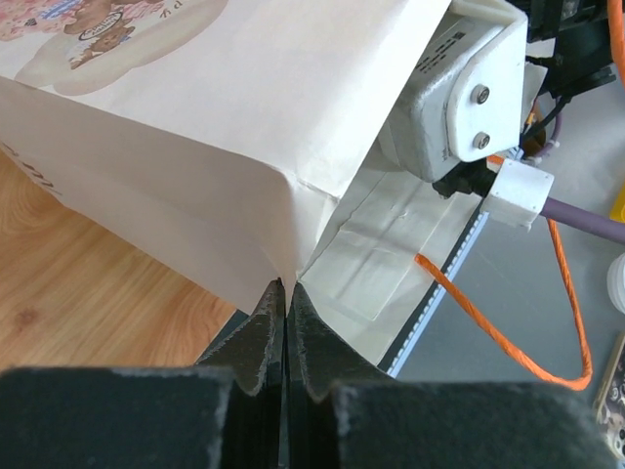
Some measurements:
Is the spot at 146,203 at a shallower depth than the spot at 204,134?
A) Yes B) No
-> B)
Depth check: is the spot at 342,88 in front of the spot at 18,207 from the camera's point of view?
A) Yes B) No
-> A)
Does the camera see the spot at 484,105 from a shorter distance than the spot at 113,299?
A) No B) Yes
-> B)
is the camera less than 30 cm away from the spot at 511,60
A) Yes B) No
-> A)
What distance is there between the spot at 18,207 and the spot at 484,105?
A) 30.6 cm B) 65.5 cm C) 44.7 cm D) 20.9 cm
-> A)
